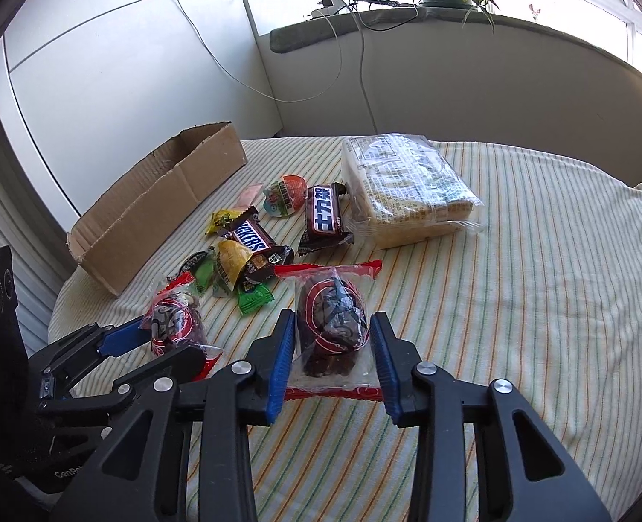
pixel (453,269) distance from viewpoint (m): 0.160
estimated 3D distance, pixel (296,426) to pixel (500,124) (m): 0.675
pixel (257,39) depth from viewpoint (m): 0.526
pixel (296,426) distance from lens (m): 0.120
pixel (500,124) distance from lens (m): 0.445
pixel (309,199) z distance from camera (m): 0.213
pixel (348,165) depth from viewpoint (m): 0.201
